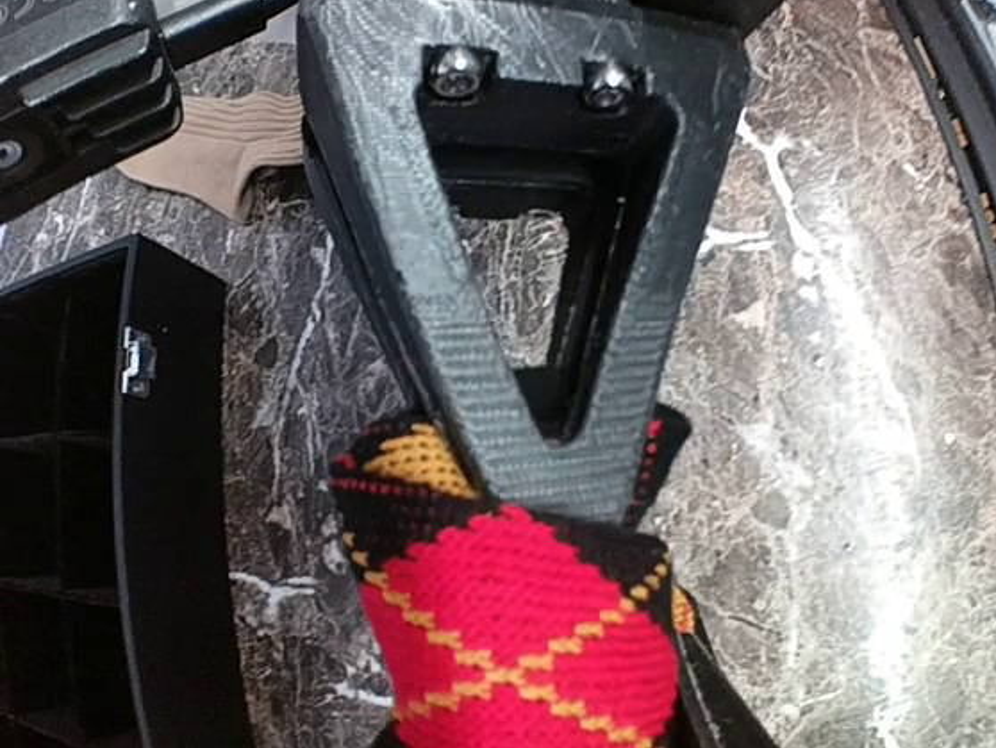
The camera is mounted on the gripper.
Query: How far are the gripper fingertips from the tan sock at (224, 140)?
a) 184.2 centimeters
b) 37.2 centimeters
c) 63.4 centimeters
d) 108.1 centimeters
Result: b)
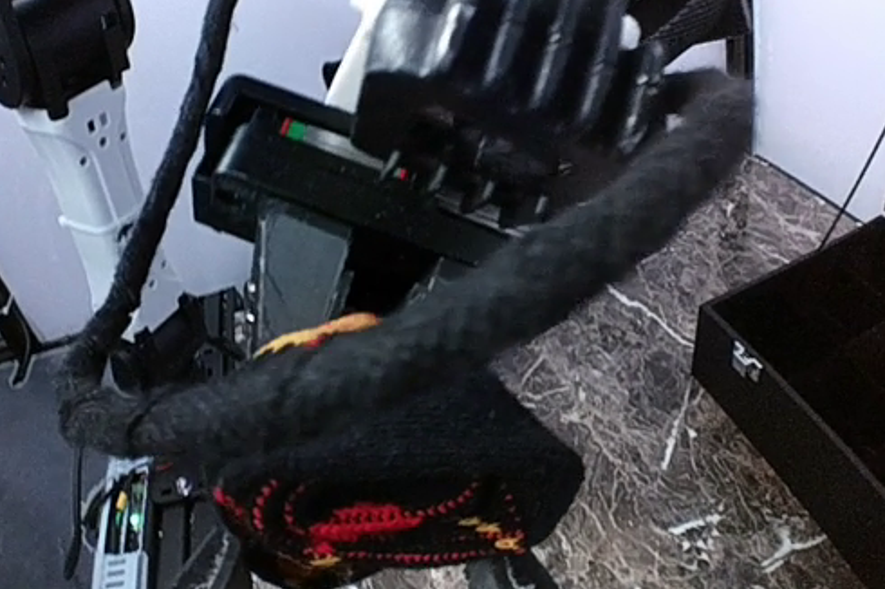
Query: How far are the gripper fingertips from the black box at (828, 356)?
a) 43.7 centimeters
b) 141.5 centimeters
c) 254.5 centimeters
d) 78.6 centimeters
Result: a)
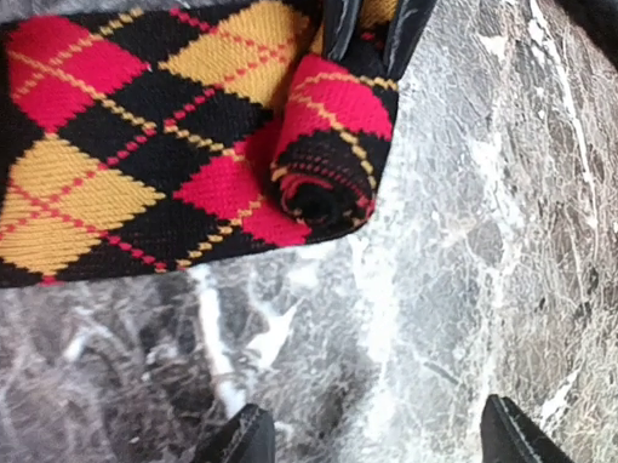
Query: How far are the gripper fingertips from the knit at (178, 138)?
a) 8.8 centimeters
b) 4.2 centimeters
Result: a)
